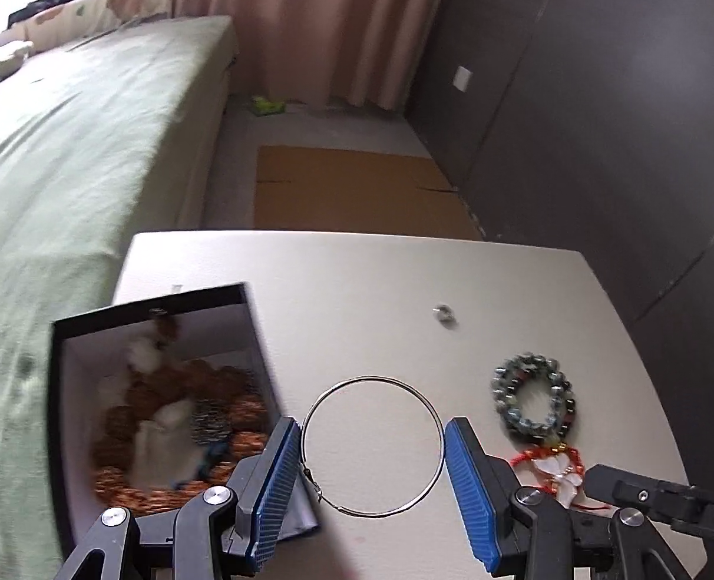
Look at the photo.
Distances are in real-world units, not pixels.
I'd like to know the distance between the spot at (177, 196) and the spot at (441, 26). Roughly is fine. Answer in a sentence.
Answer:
That's roughly 135 cm.
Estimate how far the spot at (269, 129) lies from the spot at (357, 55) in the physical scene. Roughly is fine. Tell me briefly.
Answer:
Approximately 49 cm.
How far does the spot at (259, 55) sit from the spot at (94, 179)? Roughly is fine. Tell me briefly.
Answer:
Estimated: 125 cm.
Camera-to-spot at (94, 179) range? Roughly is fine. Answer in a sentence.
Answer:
It's 30 cm away.
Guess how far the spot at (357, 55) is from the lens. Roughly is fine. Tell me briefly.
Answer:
Estimated at 129 cm.
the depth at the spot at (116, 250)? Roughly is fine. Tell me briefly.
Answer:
About 25 cm.
